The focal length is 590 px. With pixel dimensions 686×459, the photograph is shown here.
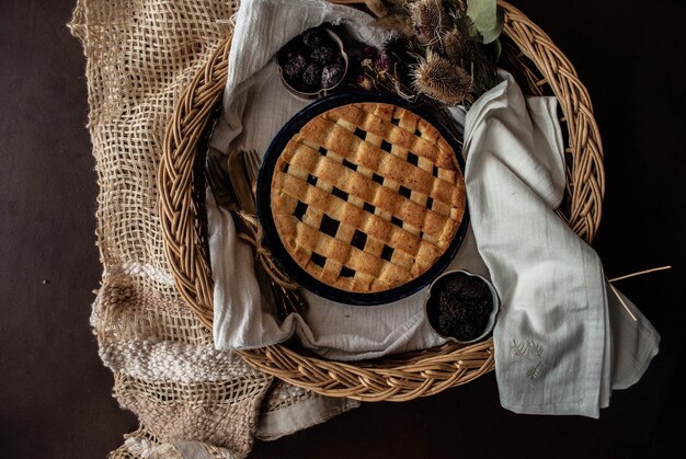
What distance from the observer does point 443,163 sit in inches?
41.1

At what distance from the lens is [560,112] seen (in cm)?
107

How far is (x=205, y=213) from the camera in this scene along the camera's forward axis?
1058mm

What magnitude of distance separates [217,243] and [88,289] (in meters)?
0.38

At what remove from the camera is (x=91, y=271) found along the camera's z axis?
3.93 feet

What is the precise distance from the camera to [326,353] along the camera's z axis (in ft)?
3.49

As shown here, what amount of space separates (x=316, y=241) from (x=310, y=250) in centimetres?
2

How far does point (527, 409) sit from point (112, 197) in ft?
2.75

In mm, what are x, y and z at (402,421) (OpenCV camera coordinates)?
(121, 388, 1191)

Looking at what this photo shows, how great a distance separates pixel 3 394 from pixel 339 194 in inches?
31.2

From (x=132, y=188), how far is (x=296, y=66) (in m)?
0.39

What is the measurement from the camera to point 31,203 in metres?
1.21

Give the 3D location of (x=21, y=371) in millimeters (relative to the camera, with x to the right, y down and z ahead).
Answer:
(-648, 287, 1187)

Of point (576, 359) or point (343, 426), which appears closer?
point (576, 359)

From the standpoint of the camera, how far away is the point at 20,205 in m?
1.21

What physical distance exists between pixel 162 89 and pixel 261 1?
0.28 meters

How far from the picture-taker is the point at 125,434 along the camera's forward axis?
1.16 m

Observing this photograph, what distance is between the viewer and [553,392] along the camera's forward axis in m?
0.98

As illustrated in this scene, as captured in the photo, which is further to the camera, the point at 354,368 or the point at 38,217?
the point at 38,217

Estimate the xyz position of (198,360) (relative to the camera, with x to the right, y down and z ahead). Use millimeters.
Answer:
(-264, 240, 1077)

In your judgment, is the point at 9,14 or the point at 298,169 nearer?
the point at 298,169
